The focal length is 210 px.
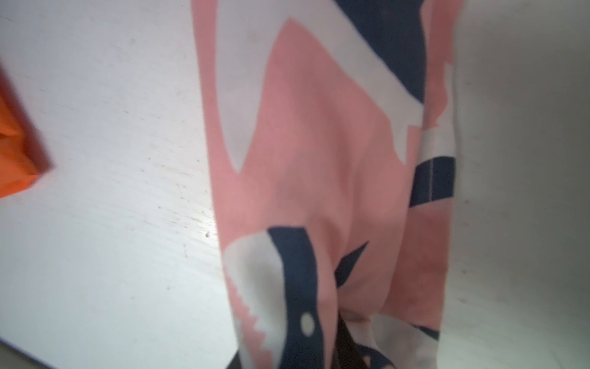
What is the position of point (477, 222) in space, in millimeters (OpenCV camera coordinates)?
(89, 18, 100)

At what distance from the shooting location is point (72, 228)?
5.50 inches

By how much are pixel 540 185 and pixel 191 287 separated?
19.1cm

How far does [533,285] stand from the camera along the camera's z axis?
9.9 centimetres

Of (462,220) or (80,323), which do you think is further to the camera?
(80,323)

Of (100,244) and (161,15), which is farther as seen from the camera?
(100,244)

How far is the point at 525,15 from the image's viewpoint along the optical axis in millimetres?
90

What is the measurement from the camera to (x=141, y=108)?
0.122 meters

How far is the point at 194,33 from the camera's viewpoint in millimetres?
111

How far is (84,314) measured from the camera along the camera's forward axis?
146mm

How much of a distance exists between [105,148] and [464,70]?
201 mm

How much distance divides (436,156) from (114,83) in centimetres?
18.1

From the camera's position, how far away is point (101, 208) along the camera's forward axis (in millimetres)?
134

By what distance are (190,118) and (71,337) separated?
0.578ft

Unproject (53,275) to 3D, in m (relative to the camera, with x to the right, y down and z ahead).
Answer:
(-0.172, 0.061, 0.147)

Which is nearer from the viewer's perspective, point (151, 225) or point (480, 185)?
point (480, 185)

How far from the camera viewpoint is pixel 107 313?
0.467 feet
